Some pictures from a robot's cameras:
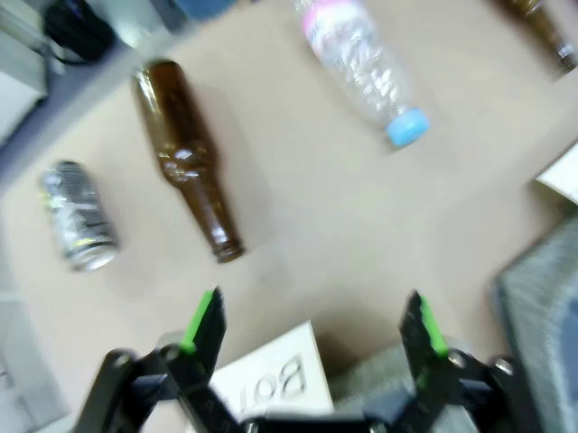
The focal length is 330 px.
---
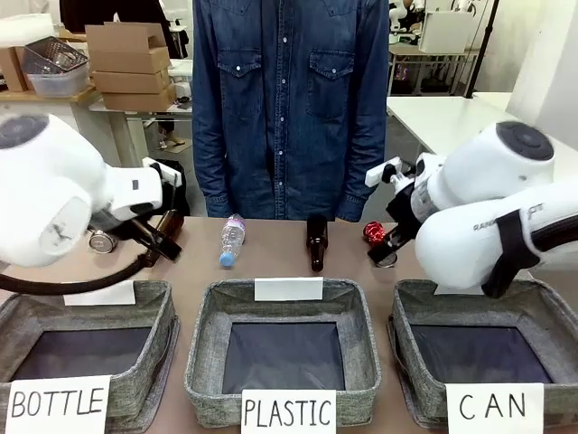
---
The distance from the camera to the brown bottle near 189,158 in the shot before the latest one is 23 centimeters.
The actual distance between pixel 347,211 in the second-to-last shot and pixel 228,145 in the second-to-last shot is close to 11 centimeters.
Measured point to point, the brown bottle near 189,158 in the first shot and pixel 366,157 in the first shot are 14 centimeters apart.
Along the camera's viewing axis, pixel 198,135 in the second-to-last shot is 24 centimeters out.
